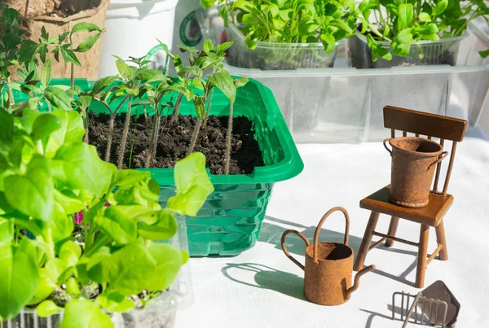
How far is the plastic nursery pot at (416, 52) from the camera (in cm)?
84.5
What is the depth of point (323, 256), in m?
0.65
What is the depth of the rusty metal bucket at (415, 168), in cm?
66.3
